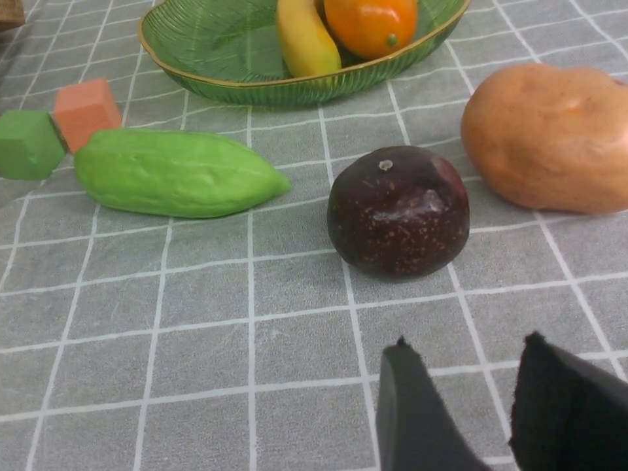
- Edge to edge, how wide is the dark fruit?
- 0.062 m
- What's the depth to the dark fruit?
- 0.253 m
